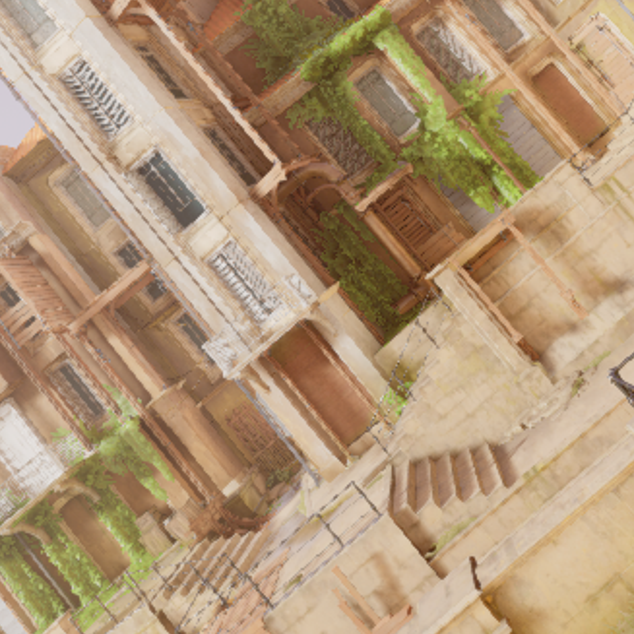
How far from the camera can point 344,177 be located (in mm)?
20518

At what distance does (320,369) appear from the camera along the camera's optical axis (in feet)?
66.0

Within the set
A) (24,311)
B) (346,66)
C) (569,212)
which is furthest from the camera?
(24,311)

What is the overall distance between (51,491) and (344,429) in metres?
11.4

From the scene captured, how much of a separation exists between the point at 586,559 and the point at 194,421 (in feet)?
69.7

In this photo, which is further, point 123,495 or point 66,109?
point 123,495

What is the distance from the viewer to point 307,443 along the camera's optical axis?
2020cm

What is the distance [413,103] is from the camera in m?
21.0

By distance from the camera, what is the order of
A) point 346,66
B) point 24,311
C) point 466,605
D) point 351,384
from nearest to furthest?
point 466,605 → point 351,384 → point 346,66 → point 24,311

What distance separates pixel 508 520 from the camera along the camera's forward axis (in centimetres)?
1403

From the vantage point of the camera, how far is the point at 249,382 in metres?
21.0

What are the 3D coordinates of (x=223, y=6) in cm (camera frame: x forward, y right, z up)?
(2448, -382, 1281)

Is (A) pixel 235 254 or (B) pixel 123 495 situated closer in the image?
(A) pixel 235 254

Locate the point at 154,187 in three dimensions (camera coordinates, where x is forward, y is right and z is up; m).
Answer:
(20.61, -5.18, 4.35)

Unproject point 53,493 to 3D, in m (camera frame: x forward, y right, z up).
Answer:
(25.93, -9.45, -6.15)

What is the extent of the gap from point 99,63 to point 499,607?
1976cm

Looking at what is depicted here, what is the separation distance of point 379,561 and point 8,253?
1815 centimetres

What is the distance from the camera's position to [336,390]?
2013 cm

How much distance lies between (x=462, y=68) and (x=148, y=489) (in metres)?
19.6

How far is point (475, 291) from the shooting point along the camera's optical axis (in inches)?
646

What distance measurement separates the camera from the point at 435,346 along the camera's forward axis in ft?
58.2

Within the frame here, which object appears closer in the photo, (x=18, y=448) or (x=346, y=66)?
(x=346, y=66)

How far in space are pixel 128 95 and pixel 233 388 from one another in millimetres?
11996
